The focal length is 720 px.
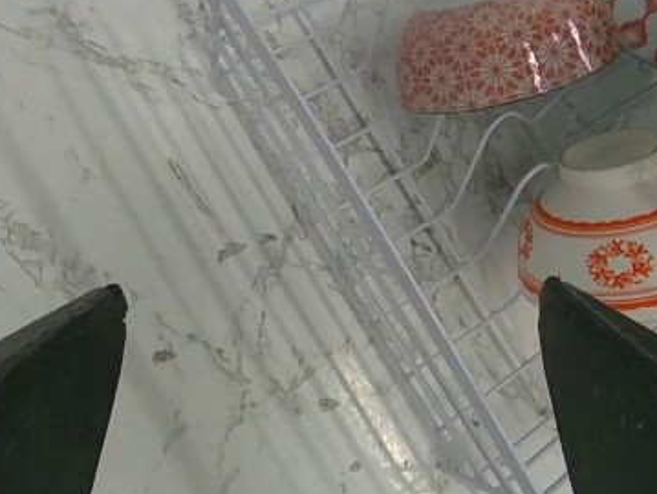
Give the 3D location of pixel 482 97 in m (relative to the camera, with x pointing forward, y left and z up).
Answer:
(0.316, -0.069, 0.067)

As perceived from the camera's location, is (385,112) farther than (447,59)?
Yes

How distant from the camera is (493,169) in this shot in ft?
1.410

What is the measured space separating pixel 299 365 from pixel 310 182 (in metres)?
0.098

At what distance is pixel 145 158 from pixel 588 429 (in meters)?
0.291

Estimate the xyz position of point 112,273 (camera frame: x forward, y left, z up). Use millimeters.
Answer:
(349, 104, -13)

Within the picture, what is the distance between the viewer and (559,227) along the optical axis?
32.7cm

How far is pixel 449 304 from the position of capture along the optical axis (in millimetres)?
400

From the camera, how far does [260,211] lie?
37.9cm

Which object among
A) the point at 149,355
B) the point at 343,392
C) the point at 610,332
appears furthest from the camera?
the point at 343,392

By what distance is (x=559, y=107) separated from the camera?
1.492ft

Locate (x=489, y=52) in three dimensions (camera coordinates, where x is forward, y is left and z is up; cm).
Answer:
(31.0, -7.1, 8.6)

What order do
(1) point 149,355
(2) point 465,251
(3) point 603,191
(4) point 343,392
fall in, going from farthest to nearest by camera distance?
(2) point 465,251 → (4) point 343,392 → (1) point 149,355 → (3) point 603,191

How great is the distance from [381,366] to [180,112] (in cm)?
17.1

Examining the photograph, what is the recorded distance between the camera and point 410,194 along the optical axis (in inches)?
16.07

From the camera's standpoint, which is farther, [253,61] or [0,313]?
[253,61]

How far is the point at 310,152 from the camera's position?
1.293 feet

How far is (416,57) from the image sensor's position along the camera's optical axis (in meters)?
0.335

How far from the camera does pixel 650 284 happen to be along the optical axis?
0.301 meters

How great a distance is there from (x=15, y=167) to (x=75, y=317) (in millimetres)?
252

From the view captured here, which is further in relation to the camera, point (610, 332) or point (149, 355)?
point (149, 355)

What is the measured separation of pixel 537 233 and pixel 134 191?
0.651 ft

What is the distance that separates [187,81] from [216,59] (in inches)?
0.81
